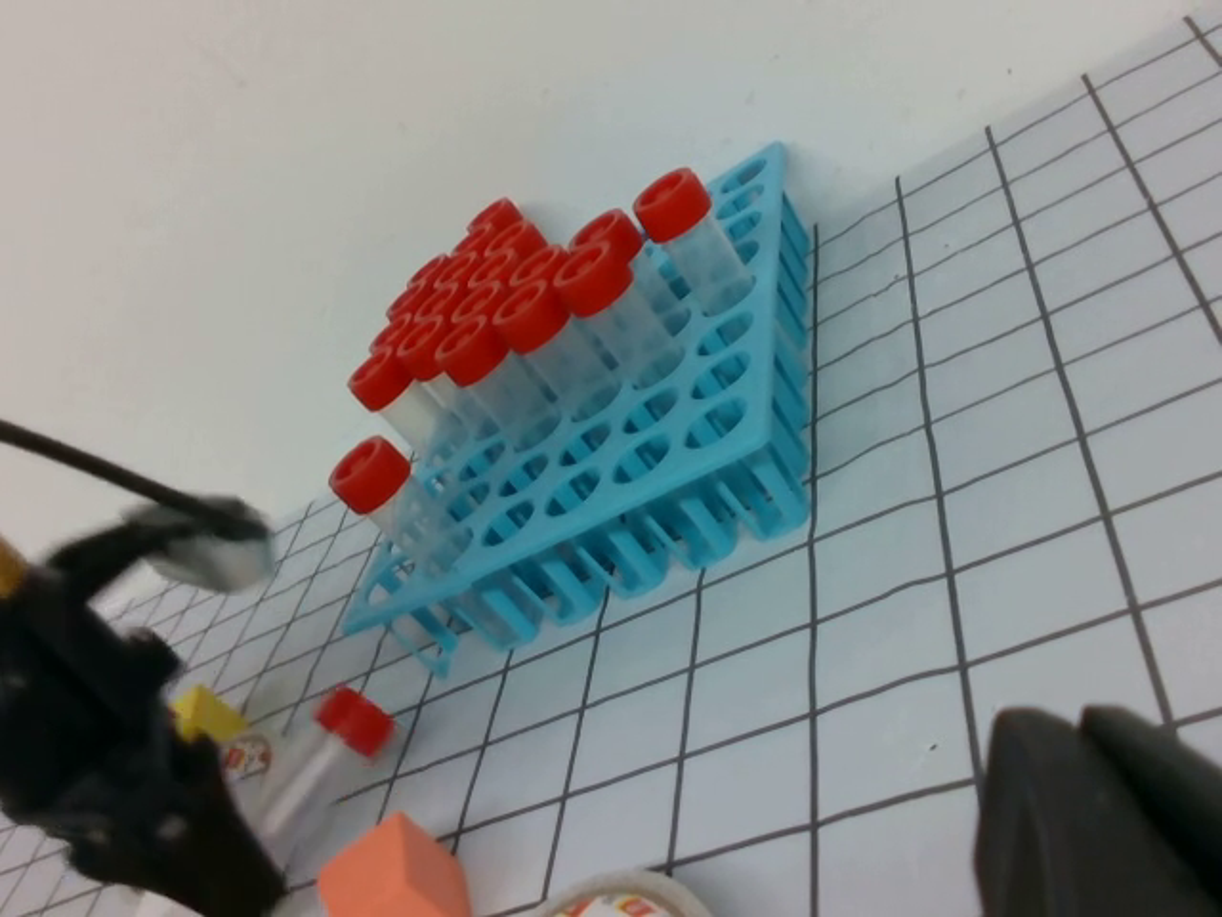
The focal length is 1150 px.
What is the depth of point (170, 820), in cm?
36.3
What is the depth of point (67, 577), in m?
0.359
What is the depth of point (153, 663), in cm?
37.0
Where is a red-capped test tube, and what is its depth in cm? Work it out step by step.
Location: (537, 325)
Opposite edges: (512, 294), (605, 406)
Size in pixels = √((605 - 512)² + (406 - 294)²) = 146 px
Physical size ≈ 5.7 cm
Depth = focal length × physical size / size in pixels = 1150 × 5.7 / 146 = 44.9 cm
